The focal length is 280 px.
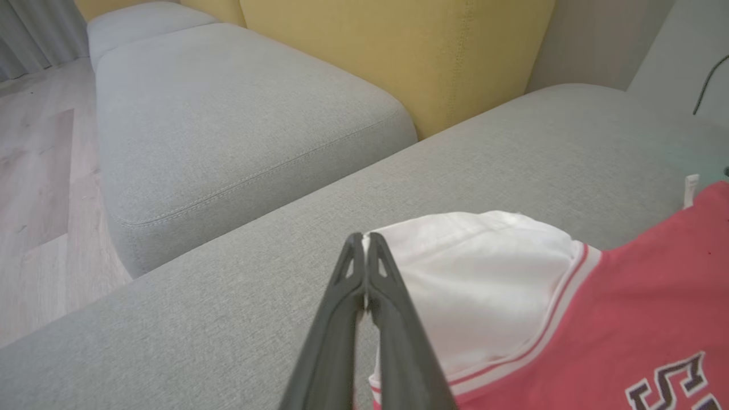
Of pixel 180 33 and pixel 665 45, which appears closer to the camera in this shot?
pixel 665 45

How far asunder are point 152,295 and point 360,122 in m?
0.394

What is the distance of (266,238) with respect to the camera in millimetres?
284

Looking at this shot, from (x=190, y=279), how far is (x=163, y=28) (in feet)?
4.240

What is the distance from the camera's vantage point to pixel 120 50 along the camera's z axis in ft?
2.911

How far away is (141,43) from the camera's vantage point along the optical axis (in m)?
0.899

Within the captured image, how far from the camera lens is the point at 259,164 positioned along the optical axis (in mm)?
424

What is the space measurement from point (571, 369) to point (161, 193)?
48.0cm

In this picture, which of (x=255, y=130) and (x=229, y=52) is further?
(x=229, y=52)

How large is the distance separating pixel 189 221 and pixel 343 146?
0.260 metres

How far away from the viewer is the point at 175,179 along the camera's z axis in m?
0.393

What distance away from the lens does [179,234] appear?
37.6cm

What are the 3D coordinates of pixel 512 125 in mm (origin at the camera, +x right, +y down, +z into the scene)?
(217, -134, 404)

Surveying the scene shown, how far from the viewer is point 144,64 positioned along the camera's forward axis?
725mm

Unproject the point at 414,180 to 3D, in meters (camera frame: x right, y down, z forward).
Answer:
(0.058, -0.042, 0.322)

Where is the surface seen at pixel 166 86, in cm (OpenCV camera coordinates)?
(-43.3, -28.6, 59.0)

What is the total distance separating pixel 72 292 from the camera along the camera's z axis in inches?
26.59

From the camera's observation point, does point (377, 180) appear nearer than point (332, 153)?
Yes

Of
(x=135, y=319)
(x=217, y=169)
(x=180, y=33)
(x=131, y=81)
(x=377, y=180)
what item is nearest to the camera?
(x=135, y=319)

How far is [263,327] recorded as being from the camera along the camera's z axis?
20.9cm

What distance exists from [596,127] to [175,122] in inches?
26.24

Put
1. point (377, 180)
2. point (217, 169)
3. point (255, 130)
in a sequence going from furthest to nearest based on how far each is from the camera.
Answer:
point (255, 130) → point (217, 169) → point (377, 180)

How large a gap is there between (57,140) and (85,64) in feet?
4.952
